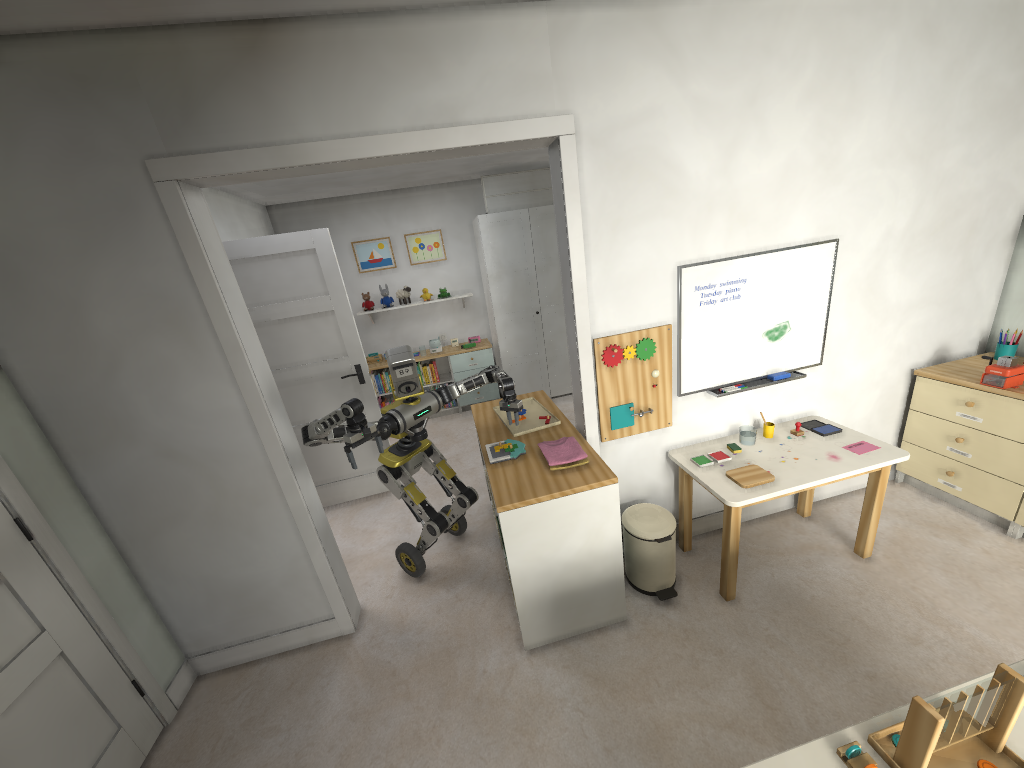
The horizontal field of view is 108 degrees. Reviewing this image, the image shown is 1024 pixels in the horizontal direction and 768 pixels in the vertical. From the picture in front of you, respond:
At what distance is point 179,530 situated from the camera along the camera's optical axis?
5.149 ft

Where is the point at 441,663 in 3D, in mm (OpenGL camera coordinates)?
(-316, -1253, -1676)

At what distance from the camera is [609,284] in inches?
63.31

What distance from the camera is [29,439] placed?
1317mm

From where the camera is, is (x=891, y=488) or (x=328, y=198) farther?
(x=328, y=198)

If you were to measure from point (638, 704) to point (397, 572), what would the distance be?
1.41m

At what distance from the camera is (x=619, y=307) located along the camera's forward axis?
1.65m

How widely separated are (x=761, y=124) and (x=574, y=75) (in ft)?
2.68

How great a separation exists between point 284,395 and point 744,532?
10.082 ft

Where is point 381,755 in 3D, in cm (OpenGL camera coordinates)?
(-48.5, -138.1, -139.0)

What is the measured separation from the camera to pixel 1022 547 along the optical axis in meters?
1.79

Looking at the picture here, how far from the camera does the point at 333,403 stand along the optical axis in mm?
2744

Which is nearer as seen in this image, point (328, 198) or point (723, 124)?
point (723, 124)

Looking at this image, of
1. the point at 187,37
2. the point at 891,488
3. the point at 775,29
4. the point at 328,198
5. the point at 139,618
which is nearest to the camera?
the point at 187,37

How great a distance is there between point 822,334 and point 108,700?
343.3 cm

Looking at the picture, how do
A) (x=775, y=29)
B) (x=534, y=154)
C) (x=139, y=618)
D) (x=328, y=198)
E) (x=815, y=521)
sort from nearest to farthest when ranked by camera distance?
(x=775, y=29) < (x=139, y=618) < (x=815, y=521) < (x=534, y=154) < (x=328, y=198)

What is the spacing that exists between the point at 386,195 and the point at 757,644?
175.78 inches

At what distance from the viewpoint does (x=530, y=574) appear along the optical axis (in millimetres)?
1544

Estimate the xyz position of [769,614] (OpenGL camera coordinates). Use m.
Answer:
(1.148, -1.027, -1.666)

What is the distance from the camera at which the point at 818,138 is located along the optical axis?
1.59 meters

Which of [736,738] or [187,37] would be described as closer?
[187,37]

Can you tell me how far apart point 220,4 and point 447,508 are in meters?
2.33

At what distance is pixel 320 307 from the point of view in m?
2.52
